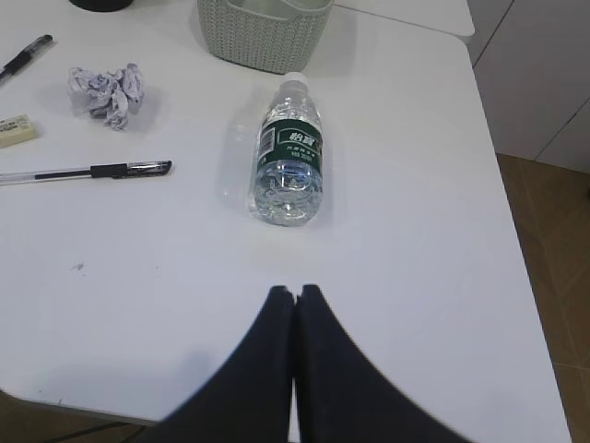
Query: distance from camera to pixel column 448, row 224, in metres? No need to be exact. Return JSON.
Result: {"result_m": 0.46}
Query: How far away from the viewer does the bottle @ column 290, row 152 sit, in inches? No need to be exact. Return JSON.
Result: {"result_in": 15}
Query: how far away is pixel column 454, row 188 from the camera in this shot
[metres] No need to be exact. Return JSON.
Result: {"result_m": 0.49}
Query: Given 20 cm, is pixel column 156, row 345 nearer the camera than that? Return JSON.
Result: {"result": false}
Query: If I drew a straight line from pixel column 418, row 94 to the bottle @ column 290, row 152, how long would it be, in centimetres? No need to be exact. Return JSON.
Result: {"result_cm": 27}
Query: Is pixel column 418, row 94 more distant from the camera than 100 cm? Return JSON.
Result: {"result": false}
